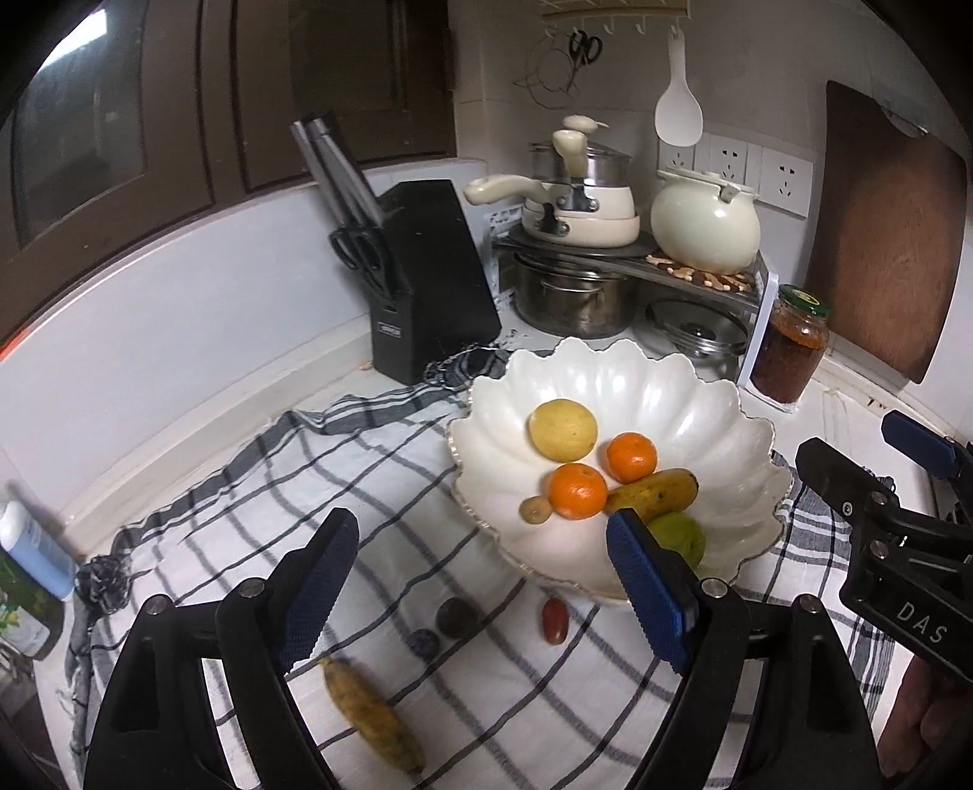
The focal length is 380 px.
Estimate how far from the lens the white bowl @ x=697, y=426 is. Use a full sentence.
The image puts the white bowl @ x=697, y=426 at a depth of 13.4 inches.

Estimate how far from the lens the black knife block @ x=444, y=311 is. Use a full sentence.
The image puts the black knife block @ x=444, y=311 at a depth of 16.9 inches.

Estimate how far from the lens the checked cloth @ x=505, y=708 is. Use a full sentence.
The image puts the checked cloth @ x=505, y=708 at a depth of 7.2 inches.

